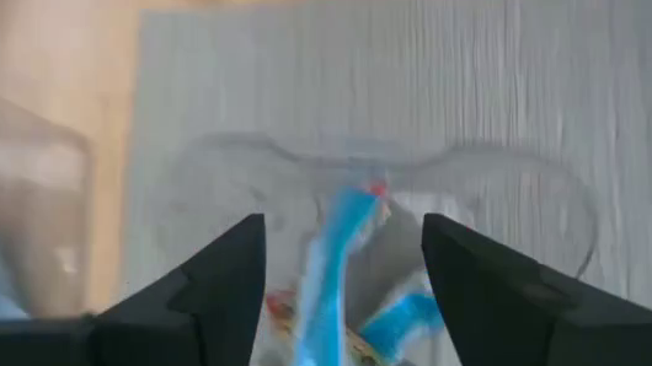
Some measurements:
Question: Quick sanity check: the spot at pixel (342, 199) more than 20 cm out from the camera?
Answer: Yes

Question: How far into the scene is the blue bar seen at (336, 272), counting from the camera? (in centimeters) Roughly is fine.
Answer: 21 cm

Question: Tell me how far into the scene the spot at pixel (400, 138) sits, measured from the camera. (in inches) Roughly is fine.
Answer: 10 in

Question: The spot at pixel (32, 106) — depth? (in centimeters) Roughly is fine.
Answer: 28 cm

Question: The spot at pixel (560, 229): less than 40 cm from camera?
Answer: Yes

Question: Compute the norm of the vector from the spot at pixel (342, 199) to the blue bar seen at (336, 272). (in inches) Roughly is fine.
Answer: 2 in

